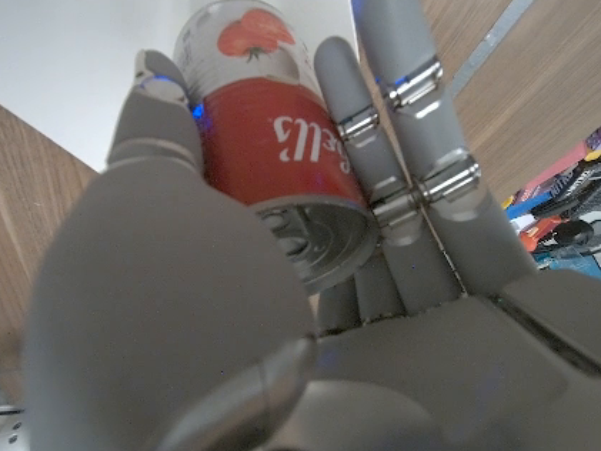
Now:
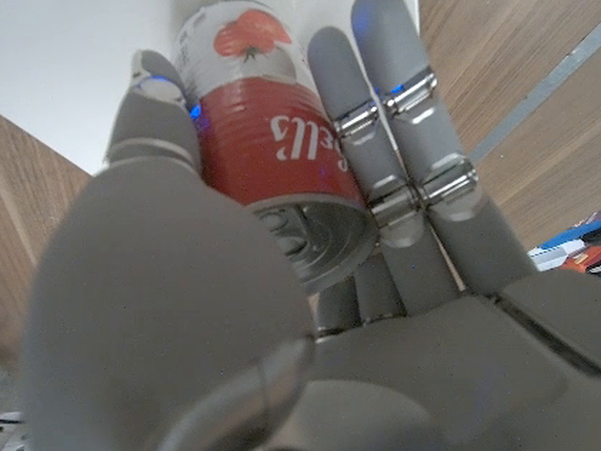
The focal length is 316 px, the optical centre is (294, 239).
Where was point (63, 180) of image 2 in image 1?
[49, 166]
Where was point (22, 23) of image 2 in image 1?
[17, 20]
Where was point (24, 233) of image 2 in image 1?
[10, 220]
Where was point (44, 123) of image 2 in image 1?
[35, 109]
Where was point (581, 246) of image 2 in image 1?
[532, 220]
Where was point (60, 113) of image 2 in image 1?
[49, 99]
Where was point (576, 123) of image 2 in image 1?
[498, 100]
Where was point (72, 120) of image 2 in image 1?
[59, 106]
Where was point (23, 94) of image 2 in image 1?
[16, 83]
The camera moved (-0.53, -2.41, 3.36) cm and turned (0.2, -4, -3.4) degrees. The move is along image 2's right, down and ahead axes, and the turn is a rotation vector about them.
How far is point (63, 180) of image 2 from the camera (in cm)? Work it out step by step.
Same point in image 1: (49, 166)
Lens distortion: small
With the camera's turn undone = (49, 166) rotated by (-0.2, 4, 3.4) degrees = (87, 158)
Parallax in x = 87 - 63 = 24 px
Pixels from centre = 87 - 294 = -207 px
Depth = (focal length * move right - pixels from centre * move ahead) / parallax = (316 * (-0.53) - (-207) * 3.36) / 24 = (-167.48 - (-695.52)) / 24 = 528.04 / 24 = 22.0 cm
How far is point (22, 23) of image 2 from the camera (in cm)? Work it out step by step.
Same point in image 1: (17, 20)
Lens distortion: small, but non-square pixels can throw off triangulation
Depth ~ 13.8 cm
